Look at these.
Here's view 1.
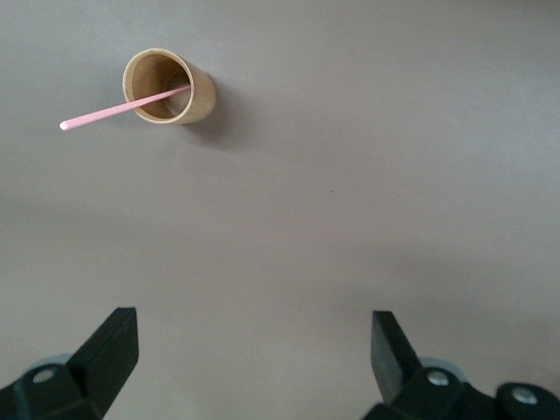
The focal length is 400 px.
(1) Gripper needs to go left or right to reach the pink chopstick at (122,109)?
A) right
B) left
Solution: B) left
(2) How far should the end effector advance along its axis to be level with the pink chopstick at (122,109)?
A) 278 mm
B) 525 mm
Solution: A) 278 mm
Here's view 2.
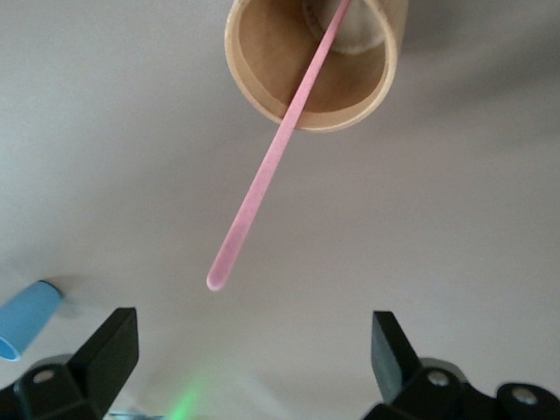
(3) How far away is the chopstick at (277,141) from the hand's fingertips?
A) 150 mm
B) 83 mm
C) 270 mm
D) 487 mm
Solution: B) 83 mm
